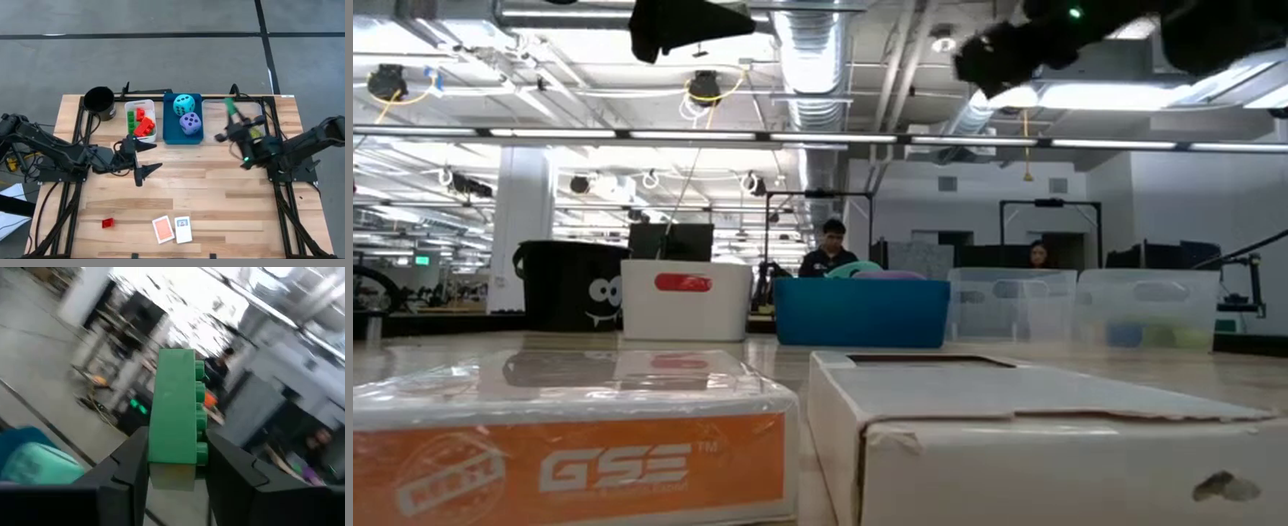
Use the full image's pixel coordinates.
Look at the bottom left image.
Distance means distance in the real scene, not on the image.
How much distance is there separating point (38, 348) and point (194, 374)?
3877 millimetres

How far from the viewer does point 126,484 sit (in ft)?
0.189

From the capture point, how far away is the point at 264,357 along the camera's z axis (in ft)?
13.701

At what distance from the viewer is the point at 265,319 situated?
4109 mm

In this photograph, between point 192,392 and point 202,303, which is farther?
point 202,303

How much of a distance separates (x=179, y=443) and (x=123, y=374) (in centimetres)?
352.3

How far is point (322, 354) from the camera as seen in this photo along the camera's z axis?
13.015 ft

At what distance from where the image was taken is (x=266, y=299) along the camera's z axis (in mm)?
3847

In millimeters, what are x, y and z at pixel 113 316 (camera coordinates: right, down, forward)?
(-847, -1140, 3276)

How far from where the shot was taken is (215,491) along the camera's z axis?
0.085 m

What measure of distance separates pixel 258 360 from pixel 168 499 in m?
2.951

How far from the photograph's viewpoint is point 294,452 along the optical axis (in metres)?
3.342

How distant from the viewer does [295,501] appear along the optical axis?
4.6 centimetres

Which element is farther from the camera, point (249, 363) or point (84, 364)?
point (249, 363)

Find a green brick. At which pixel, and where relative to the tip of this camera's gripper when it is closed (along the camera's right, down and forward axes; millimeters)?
[175,404], offset (-1, -16, -8)

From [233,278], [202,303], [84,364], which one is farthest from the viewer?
[202,303]

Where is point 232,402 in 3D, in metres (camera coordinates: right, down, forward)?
(1.142, 0.119, 4.610)

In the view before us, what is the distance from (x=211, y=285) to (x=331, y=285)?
1.757 m
